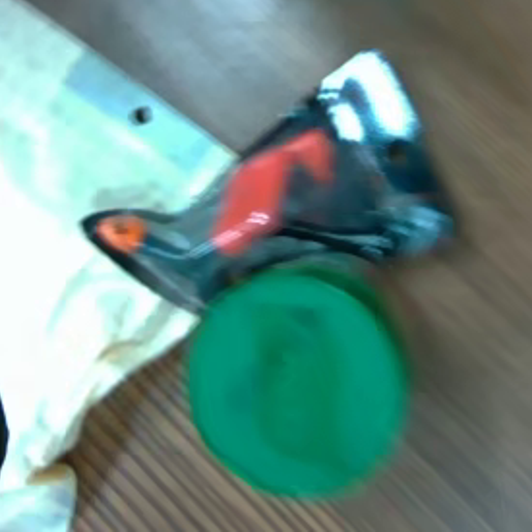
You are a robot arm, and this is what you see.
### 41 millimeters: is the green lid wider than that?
yes

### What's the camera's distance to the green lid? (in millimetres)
Somewhere near 183 millimeters.

